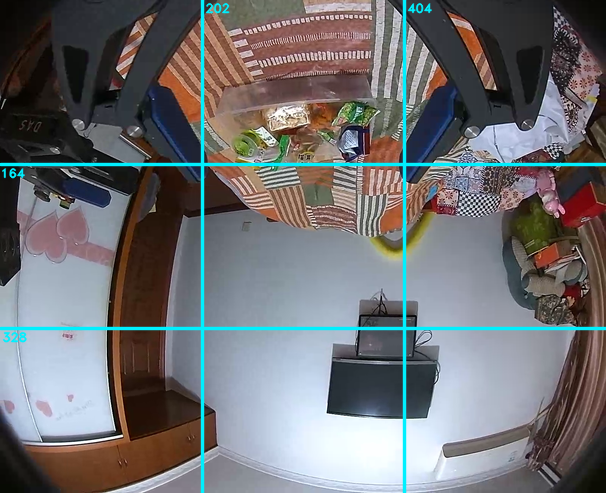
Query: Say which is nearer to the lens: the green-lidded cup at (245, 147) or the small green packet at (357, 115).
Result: The small green packet
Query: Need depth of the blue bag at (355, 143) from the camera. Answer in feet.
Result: 1.2 feet
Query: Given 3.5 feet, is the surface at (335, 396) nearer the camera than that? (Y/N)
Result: N
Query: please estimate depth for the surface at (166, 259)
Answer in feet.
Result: 6.8 feet
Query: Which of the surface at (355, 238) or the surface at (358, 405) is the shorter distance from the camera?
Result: The surface at (358, 405)
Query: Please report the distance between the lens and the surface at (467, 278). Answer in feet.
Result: 4.4 feet
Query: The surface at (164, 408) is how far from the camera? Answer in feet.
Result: 4.7 feet
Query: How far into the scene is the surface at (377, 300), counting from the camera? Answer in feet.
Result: 5.0 feet
